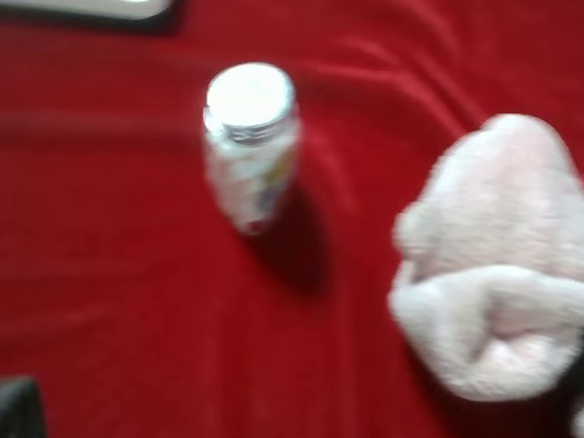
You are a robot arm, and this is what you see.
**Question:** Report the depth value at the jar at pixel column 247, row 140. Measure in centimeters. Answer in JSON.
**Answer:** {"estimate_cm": 32.1}

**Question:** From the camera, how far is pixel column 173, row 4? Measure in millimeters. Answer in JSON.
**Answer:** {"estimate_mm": 442}

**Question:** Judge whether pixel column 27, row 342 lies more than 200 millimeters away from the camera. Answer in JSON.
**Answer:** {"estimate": true}

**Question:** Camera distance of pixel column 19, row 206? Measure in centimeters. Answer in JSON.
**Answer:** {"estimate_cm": 39.1}

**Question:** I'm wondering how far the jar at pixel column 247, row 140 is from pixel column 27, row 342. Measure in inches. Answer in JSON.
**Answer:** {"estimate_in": 5.4}

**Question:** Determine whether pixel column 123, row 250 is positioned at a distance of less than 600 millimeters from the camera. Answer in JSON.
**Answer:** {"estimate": true}

